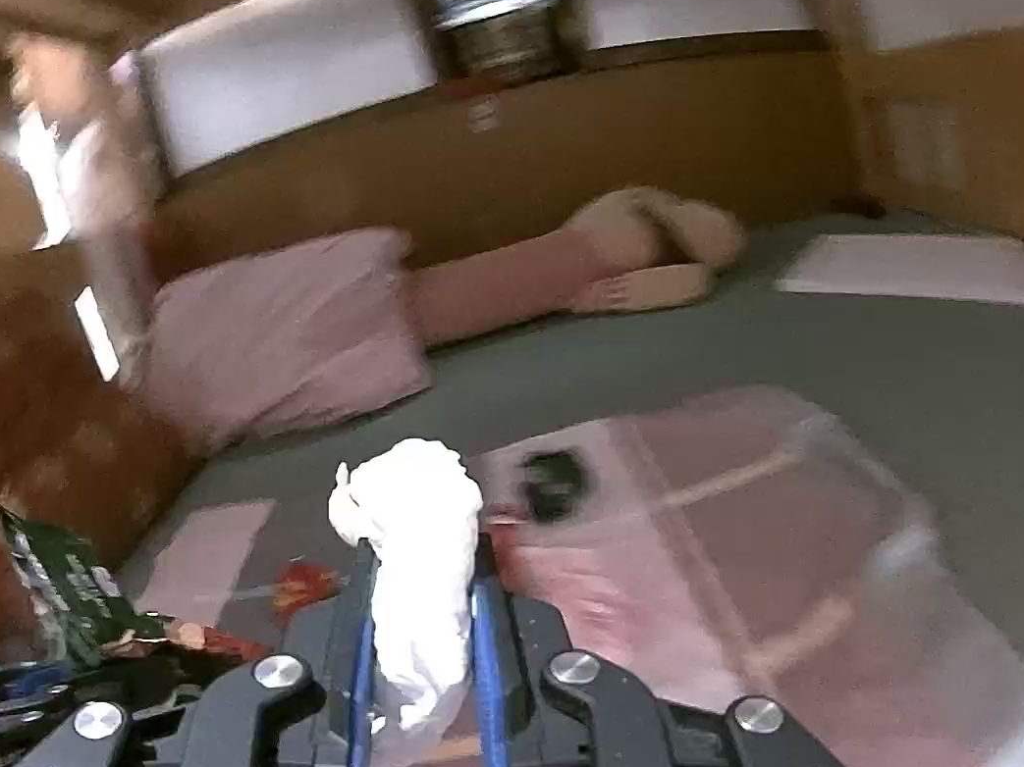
Operator: Check whether the pink pillow at (292, 338) measures more than 25 cm from side to side.
Robot: Yes
Operator: How far does the camera sit from the pink pillow at (292, 338)? Use a full sentence.
Robot: Looking through the camera, the pink pillow at (292, 338) is about 99.1 cm away.
